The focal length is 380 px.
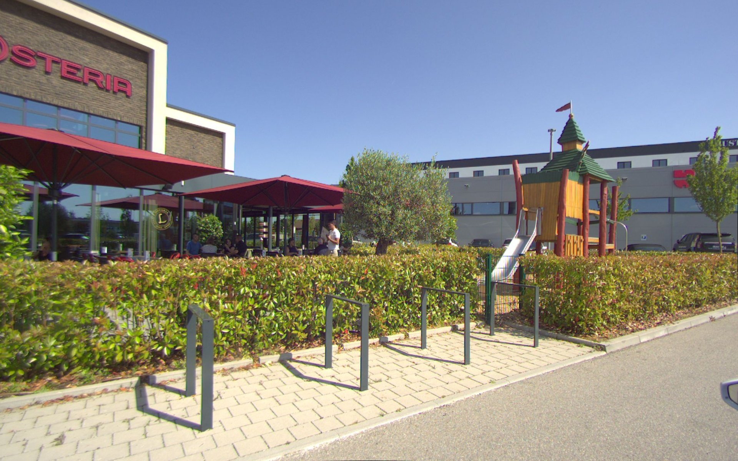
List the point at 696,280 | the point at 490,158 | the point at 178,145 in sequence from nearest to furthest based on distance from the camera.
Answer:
1. the point at 696,280
2. the point at 178,145
3. the point at 490,158

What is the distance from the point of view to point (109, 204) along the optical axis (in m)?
16.9

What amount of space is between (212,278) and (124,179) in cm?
745

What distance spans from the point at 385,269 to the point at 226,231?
1090 cm

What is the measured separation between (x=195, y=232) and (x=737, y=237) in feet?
113

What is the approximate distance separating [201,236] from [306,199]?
388 cm

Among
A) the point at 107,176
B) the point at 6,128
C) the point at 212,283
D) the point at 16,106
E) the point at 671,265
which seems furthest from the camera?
the point at 16,106

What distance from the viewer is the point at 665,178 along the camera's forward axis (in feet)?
92.9

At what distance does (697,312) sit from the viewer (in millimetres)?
7059

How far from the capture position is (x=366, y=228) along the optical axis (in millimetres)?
6374

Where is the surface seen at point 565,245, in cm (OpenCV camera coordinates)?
(532, 33, 1039)

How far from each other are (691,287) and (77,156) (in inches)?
520

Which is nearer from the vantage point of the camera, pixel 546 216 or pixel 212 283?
pixel 212 283

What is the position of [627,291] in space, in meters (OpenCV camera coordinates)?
(4.27, 0.93, 6.32)

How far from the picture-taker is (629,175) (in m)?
29.3

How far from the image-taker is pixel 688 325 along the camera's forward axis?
639 centimetres

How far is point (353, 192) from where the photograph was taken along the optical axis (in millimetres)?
6369

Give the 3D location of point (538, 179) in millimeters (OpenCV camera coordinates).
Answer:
(4755, -1464, 10794)

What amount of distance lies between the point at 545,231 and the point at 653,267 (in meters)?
4.26

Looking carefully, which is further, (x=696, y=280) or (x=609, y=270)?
(x=696, y=280)

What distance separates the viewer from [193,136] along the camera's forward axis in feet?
58.9

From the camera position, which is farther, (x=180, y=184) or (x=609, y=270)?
(x=180, y=184)

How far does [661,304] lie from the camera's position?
7.07 metres
